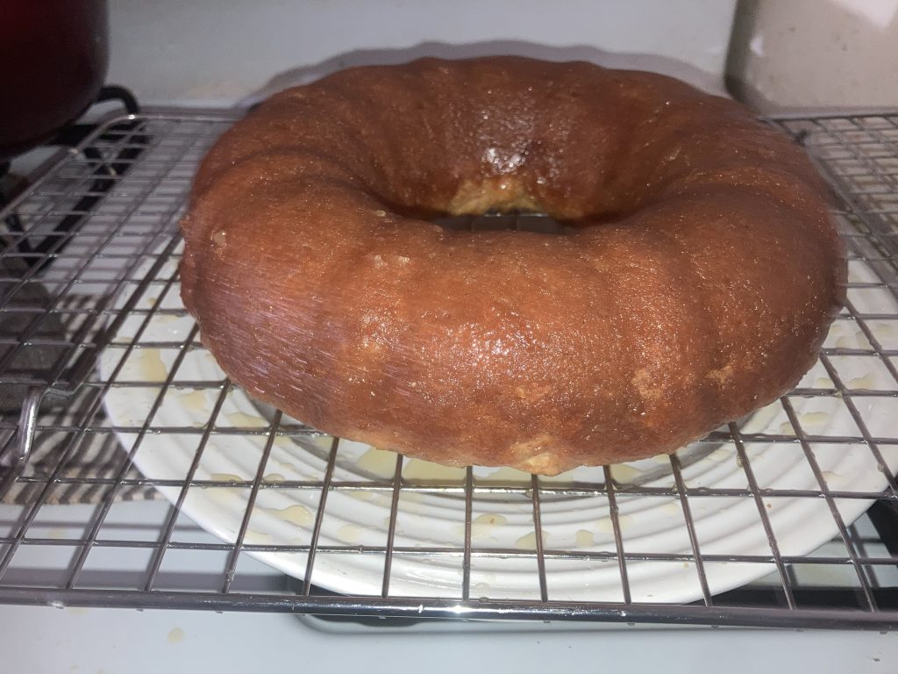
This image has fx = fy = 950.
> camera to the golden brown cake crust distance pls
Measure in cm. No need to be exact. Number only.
34
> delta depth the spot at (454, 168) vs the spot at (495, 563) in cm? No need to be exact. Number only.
13
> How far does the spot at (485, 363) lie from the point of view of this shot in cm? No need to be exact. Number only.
33
